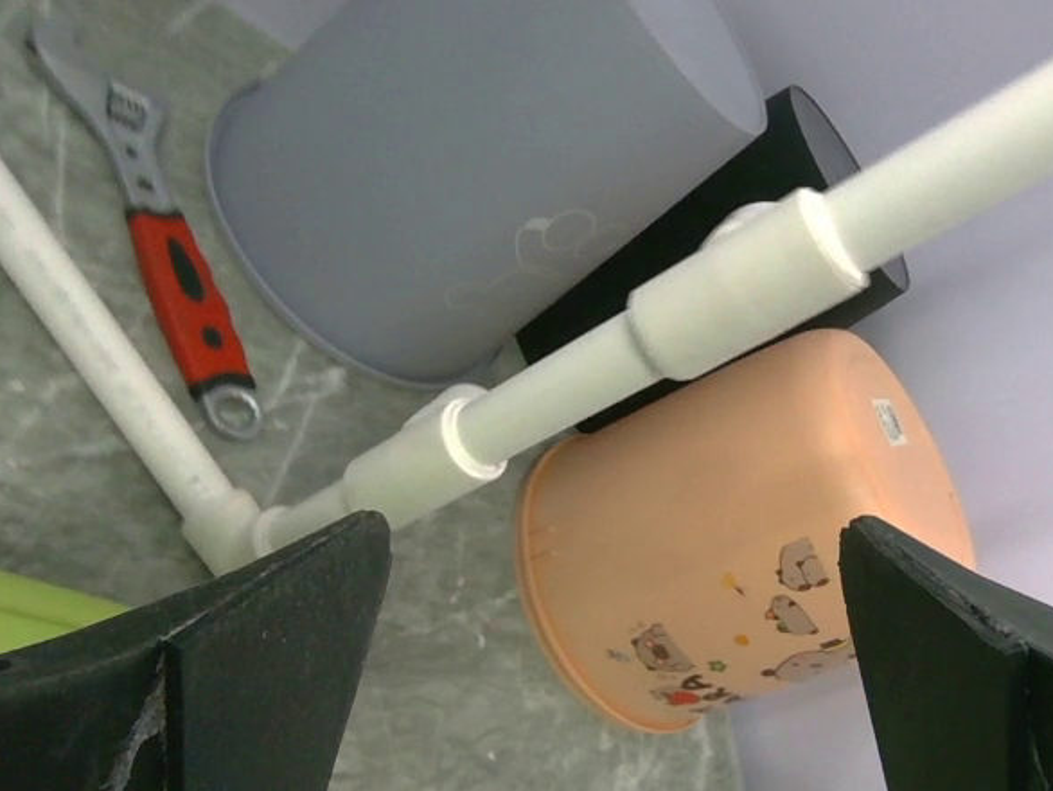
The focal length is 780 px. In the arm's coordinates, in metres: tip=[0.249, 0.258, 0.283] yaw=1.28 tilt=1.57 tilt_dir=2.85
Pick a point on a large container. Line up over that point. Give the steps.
Large container: at (690, 504)
Going straight down, the gripper lands at: (66, 789)
Error right in the picture ≈ 0.218 m
Error up in the picture ≈ 0.182 m
Picture right, in the arm's axes = (cos(yaw), sin(yaw)) = (cos(1.28), sin(1.28)) = (0.287, 0.958)
Picture up, in the arm's axes = (-sin(yaw), cos(yaw)) = (-0.958, 0.287)
Move = error right × picture right + error up × picture up = 0.218 × (0.287, 0.958) + 0.182 × (-0.958, 0.287) = (-0.112, 0.261) m
Goal = tip + move = (0.249, 0.258) + (-0.112, 0.261) = (0.137, 0.519) m
Distance to move = √((-0.112)² + 0.261²) = 0.284 m
Already lined up (within 0.02 m)? 0.284 ≥ 0.02, so no
